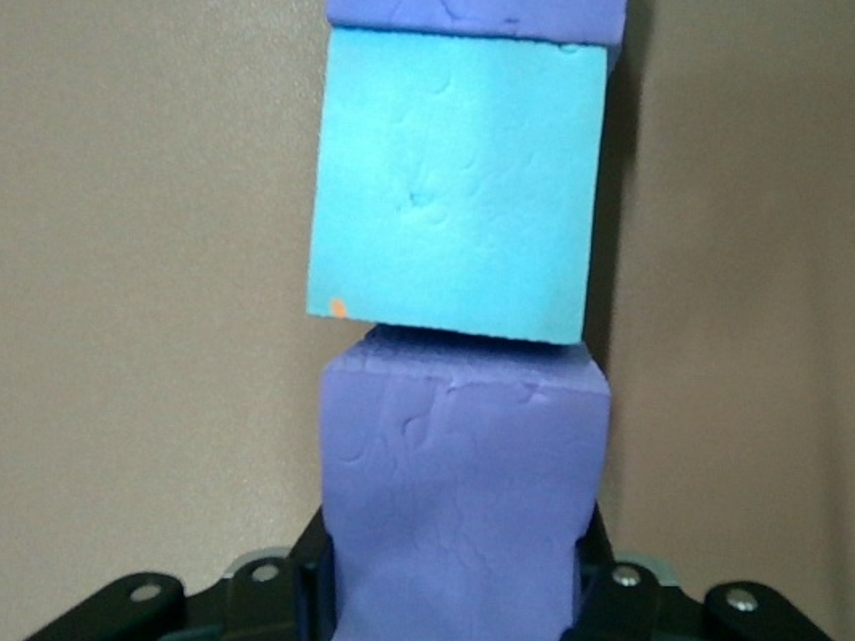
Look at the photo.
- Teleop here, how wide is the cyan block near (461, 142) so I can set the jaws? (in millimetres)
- Approximately 57 mm.
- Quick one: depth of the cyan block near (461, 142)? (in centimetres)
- Approximately 12.9 cm.
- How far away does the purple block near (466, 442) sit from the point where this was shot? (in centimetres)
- Approximately 12.6 cm.
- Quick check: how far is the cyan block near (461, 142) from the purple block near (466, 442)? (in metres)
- Approximately 0.061 m.
